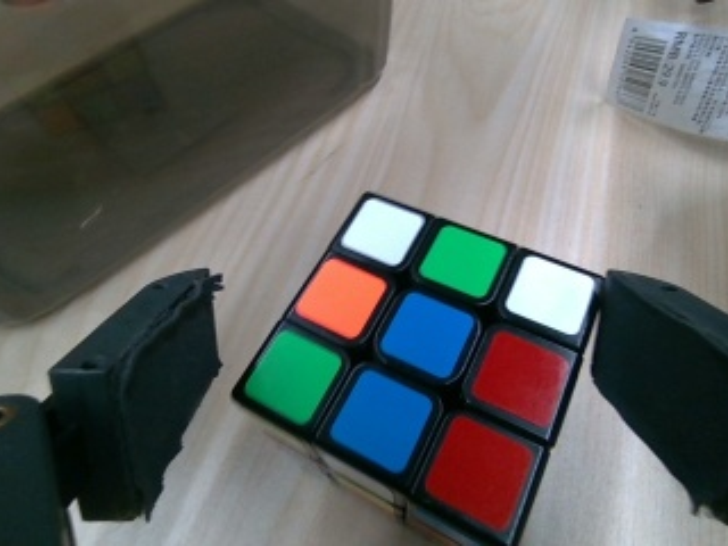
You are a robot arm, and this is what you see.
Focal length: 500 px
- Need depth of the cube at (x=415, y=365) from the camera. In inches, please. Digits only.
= 3.6
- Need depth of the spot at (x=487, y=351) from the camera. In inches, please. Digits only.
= 3.7
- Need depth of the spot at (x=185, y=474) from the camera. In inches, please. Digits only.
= 5.5
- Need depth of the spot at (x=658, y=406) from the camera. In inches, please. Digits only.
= 3.0
